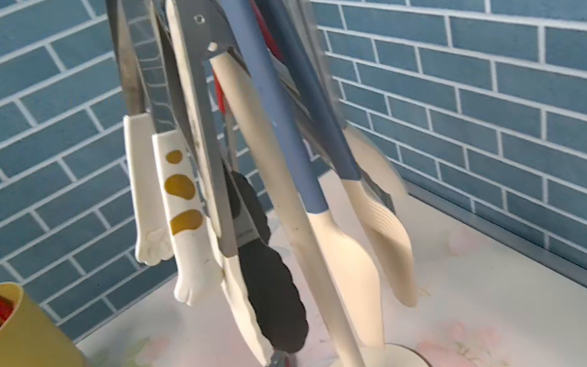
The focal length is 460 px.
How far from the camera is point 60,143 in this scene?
0.682 m

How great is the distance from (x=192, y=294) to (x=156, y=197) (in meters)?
0.060

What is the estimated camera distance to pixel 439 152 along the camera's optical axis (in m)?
0.645

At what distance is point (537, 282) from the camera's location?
0.491 m

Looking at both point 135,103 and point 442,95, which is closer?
point 135,103

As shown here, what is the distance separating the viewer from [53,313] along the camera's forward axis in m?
0.744

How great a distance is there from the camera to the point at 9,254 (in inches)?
27.44

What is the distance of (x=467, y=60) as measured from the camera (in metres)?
0.512

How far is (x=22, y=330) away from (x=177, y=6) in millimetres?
432

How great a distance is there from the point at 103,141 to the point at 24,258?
186 mm

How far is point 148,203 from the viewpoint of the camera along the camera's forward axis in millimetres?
299

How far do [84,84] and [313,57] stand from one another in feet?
1.126

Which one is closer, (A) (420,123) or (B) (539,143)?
(B) (539,143)

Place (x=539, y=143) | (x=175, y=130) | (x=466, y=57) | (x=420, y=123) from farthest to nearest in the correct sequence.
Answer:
(x=420, y=123)
(x=466, y=57)
(x=539, y=143)
(x=175, y=130)

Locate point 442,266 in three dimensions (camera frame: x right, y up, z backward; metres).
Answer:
(0.195, -0.101, -0.562)

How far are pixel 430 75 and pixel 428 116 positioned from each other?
0.064 metres

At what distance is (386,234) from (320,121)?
79 mm

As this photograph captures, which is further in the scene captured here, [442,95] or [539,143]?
[442,95]

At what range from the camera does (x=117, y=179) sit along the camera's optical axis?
729 millimetres

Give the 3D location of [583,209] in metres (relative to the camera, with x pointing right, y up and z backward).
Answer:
(0.325, -0.027, -0.463)

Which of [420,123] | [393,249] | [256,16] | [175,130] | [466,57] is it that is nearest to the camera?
[256,16]

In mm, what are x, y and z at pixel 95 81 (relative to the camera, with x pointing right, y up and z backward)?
(-260, 125, -680)

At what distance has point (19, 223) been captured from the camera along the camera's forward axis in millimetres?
691
